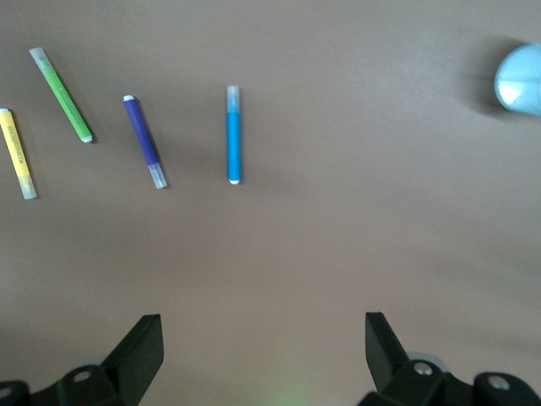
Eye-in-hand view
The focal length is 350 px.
**From the camera's perspective, if the gripper moves sideways to knock the blue cup aside, is the gripper side farthest from the blue cup its left or right? Return JSON.**
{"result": "left"}

**Should someone behind the camera, looking the same way, grab the blue cup with their right or left hand to avoid reaching across their body? Return JSON.**
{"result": "right"}

